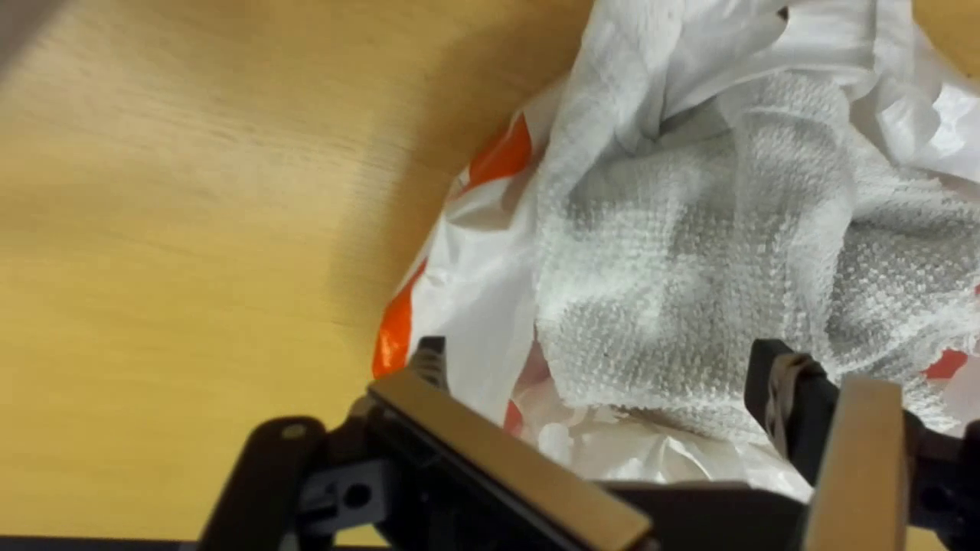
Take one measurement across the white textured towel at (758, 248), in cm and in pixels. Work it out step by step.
Real span ≈ 15.1 cm
Edge pixels: (717, 436), (798, 72)
Span in the image = √((798 - 717)² + (436 - 72)²) = 373 px
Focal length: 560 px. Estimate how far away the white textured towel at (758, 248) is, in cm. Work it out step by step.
Distance from the camera = focal length × real span / span in the image = 560 × 15.1 / 373 = 22.7 cm
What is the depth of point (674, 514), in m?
0.087
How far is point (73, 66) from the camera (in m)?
0.218
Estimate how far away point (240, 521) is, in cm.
8.0
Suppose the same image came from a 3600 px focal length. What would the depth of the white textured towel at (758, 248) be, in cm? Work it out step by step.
Distance from the camera = focal length × real span / span in the image = 3600 × 15.1 / 373 = 145.7 cm
